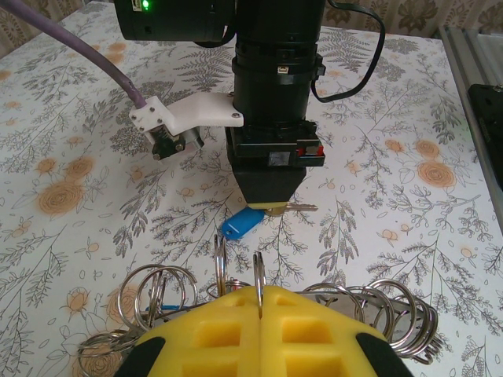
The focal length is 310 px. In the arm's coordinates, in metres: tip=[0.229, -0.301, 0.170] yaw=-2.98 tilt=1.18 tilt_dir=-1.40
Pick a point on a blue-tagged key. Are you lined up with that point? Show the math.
Blue-tagged key: pixel (244, 221)
Going straight down, the gripper lands: below the image
Offset right in the image ≈ -0.015 m
Offset up in the image ≈ 0.128 m
Image right, in the arm's axes = (cos(yaw), sin(yaw)) = (cos(-2.98), sin(-2.98)) = (-0.987, -0.161)
Image up, in the arm's axes = (-sin(yaw), cos(yaw)) = (0.161, -0.987)
Move = offset right × image right + offset up × image up = -0.015 × (-0.987, -0.161) + 0.128 × (0.161, -0.987) = (0.035, -0.124) m
New position = tip + move = (0.229, -0.301) + (0.035, -0.124) = (0.264, -0.425) m
Length of the move = √(0.035² + (-0.124)²) = 0.129 m
Lined up (within 0.02 m)? 0.129 ≥ 0.02, so no
